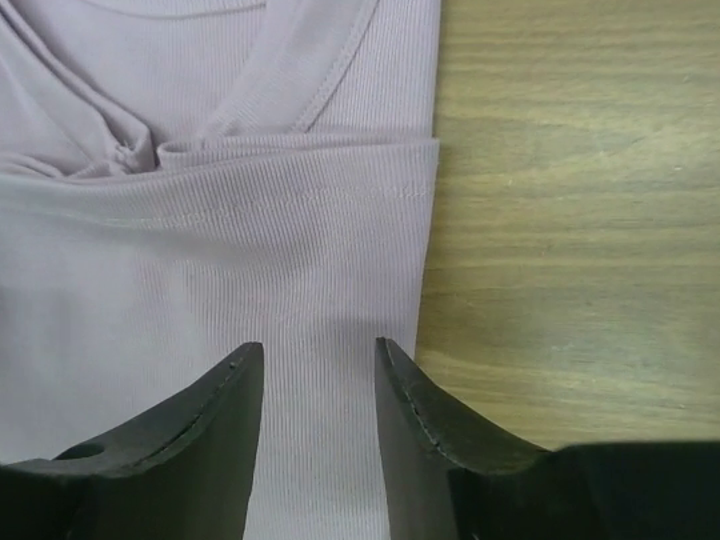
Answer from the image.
Input: Please estimate how far point (136,426) lies from point (4,160).
A. 79.5 cm B. 18.6 cm C. 9.0 cm D. 38.5 cm
Output: B. 18.6 cm
Input: Say the depth of point (367,267).
A. 11.6 cm B. 19.2 cm C. 7.0 cm
Output: B. 19.2 cm
Input: Between point (540,428) and point (367,267), what's the distance?
A. 9.2 cm B. 4.9 cm
Output: A. 9.2 cm
Input: Say whether point (70,23) sits closer to the lens than point (136,426) does.
A. No B. Yes
Output: A. No
Input: Taking depth into account, what's the distance between point (192,434) and point (70,60)?
A. 30.2 cm B. 46.2 cm C. 12.9 cm D. 19.8 cm
Output: D. 19.8 cm
Input: Find the distance between point (4,160) and the camera.
A. 21.5 cm B. 14.6 cm C. 46.6 cm D. 31.6 cm
Output: A. 21.5 cm
